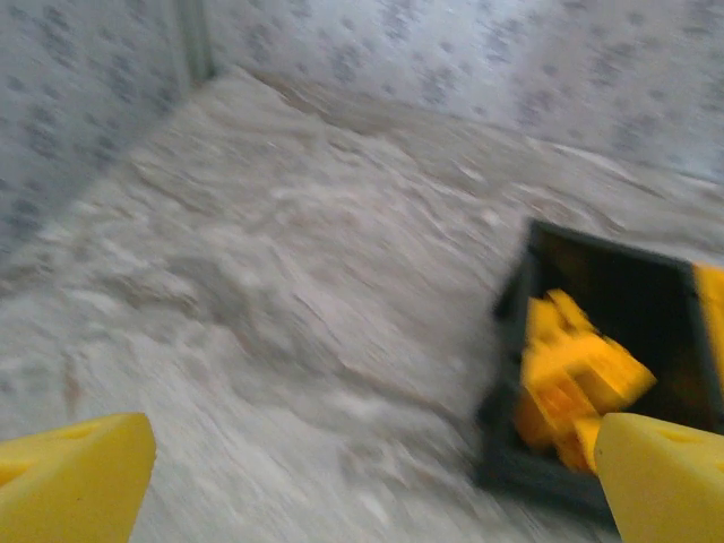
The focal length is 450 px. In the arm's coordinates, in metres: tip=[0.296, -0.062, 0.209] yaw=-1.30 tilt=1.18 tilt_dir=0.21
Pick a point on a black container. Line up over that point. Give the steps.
Black container: at (515, 339)
Going straight down, the gripper lands: below the picture
Error right in the picture: about 0.101 m
Error up in the picture: about 0.110 m
Picture right, in the arm's axes = (cos(yaw), sin(yaw)) = (cos(-1.30), sin(-1.30)) = (0.267, -0.964)
Picture up, in the arm's axes = (-sin(yaw), cos(yaw)) = (0.964, 0.267)
Move = error right * picture right + error up * picture up = 0.101 * (0.267, -0.964) + 0.110 * (0.964, 0.267) = (0.133, -0.068) m
Goal = tip + move = (0.296, -0.062) + (0.133, -0.068) = (0.429, -0.130) m
Length of the move = sqrt(0.133^2 + (-0.068)^2) = 0.149 m
Lined up to begin with (within 0.02 m)? 0.149 >= 0.02, so no
